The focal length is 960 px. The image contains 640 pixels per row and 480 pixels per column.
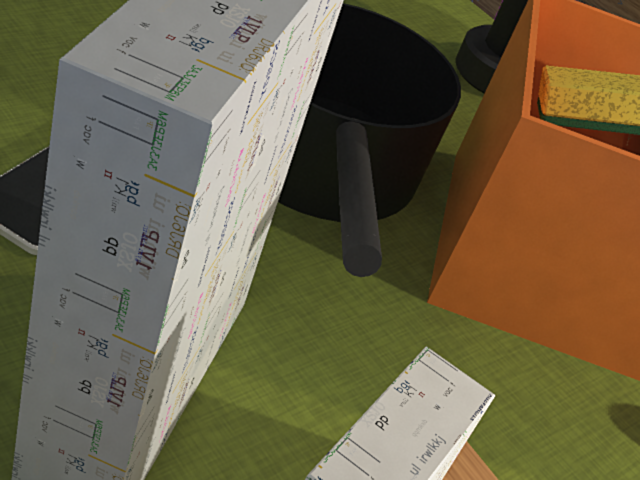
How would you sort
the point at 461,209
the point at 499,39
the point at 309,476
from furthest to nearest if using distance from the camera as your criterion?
the point at 499,39
the point at 461,209
the point at 309,476

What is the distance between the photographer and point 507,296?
26.73 inches

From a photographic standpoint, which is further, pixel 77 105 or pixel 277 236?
pixel 277 236

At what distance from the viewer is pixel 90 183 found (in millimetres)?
351

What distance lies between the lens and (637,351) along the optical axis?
2.245ft

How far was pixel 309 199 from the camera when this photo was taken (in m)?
0.724

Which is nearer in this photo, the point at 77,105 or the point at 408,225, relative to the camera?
the point at 77,105

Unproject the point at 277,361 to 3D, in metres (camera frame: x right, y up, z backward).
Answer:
(-0.027, -0.078, -0.618)

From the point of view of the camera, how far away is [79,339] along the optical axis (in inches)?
15.97

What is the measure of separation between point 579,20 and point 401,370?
316 millimetres

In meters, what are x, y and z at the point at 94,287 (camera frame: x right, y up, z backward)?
(-0.090, -0.019, -0.384)

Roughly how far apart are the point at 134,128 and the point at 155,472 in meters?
0.266

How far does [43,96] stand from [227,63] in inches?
17.55

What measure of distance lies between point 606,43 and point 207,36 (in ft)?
1.589

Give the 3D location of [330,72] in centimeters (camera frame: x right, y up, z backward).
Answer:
(0.9, 14.6, -83.7)

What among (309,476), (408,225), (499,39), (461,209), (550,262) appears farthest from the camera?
(499,39)

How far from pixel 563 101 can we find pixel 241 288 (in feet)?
0.844

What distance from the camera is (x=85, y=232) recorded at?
36.7 centimetres

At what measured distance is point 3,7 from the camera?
0.825 meters

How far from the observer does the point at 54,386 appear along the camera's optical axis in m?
0.430

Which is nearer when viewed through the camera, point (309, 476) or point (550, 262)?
point (309, 476)

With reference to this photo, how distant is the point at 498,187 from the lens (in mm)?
625
